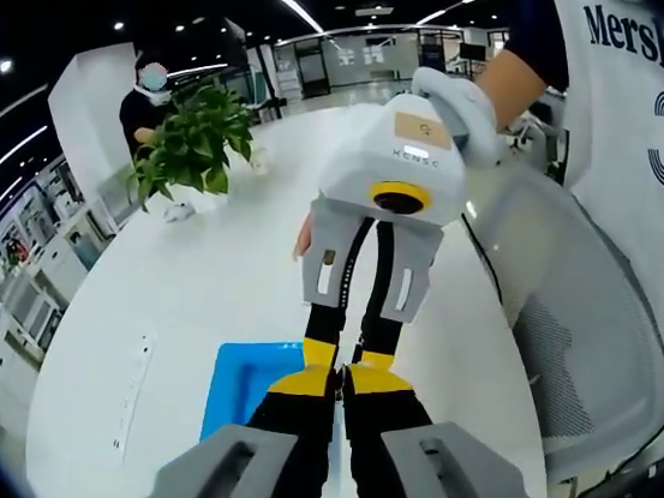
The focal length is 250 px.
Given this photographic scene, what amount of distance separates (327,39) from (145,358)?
7.03m

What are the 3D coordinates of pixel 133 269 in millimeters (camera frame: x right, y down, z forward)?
(-561, 55, 556)

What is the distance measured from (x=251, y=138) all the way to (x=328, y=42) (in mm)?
6421

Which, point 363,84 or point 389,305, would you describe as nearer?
point 389,305

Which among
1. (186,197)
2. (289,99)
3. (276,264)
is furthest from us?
(289,99)

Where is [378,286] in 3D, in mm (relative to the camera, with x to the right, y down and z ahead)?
(29, 23, 153)

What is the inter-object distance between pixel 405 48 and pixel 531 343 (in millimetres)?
6877

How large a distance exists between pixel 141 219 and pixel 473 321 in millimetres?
1132

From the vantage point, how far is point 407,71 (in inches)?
197.97

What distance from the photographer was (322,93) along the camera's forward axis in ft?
18.91

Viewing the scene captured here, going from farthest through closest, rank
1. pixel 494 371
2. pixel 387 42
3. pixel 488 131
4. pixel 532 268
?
1. pixel 387 42
2. pixel 532 268
3. pixel 494 371
4. pixel 488 131

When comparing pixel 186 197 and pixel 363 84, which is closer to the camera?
pixel 186 197

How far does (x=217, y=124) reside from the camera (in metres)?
0.53

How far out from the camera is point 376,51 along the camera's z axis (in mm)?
4829

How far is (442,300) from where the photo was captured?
330mm

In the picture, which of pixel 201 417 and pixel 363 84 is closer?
pixel 201 417

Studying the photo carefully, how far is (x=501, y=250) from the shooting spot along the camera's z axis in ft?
1.17

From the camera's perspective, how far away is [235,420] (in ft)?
0.80

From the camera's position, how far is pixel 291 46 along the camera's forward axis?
4.92 metres

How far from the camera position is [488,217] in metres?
0.39

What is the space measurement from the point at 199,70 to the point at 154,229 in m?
5.76

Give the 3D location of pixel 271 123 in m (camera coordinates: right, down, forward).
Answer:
(-0.420, -0.876, 1.576)

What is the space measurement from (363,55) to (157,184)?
258.42 inches
